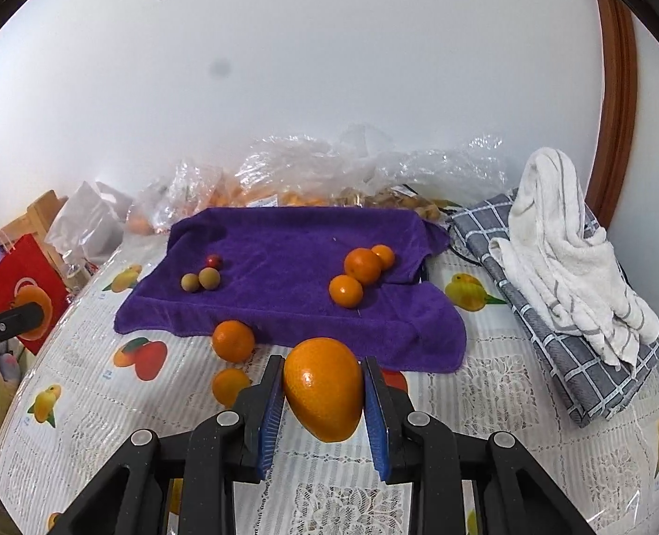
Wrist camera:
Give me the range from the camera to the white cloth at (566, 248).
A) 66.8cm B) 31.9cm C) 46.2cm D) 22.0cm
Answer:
D) 22.0cm
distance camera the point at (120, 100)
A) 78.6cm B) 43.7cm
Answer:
B) 43.7cm
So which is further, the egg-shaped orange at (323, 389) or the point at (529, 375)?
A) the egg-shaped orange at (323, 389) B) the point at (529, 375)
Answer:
B) the point at (529, 375)
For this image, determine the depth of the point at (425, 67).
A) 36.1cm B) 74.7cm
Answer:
A) 36.1cm
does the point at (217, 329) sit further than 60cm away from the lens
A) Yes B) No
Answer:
B) No
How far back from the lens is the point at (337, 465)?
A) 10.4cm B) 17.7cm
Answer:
B) 17.7cm
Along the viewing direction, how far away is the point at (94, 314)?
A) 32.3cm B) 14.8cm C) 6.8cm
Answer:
A) 32.3cm
